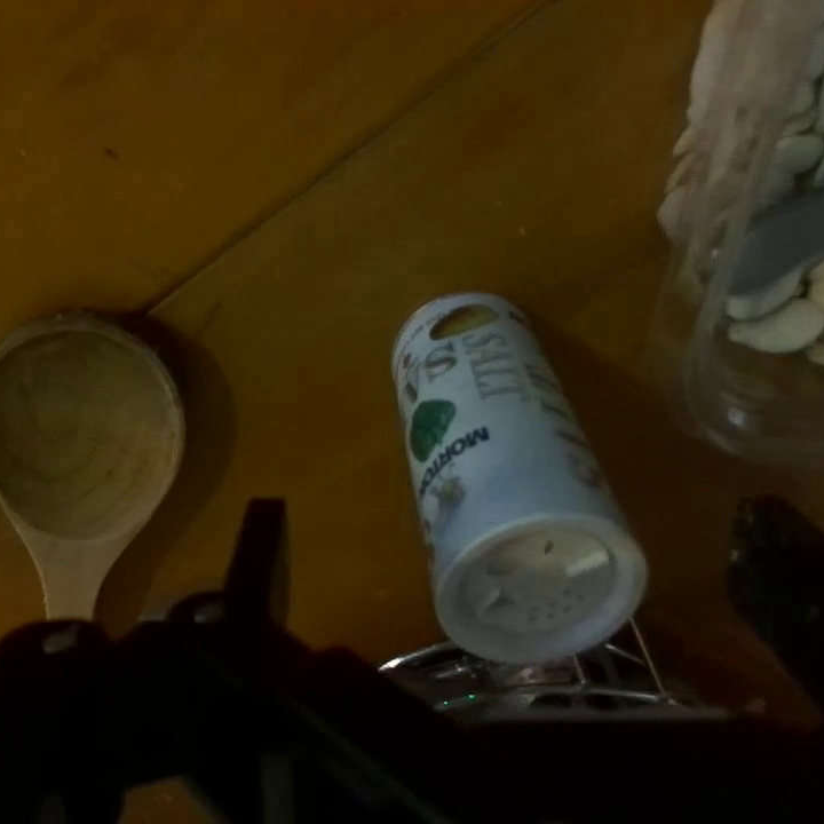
Input: What 3D move in camera directions (left/right, up/down, forward/back) takes the container at <538, 568> to the position of the wooden spoon at <80, 416>?
Output: 0.11 metres left, then 0.03 metres up, then 0.07 metres forward
Input: Does the container at <538, 568> measure less than 0.02 metres in width?
Output: No
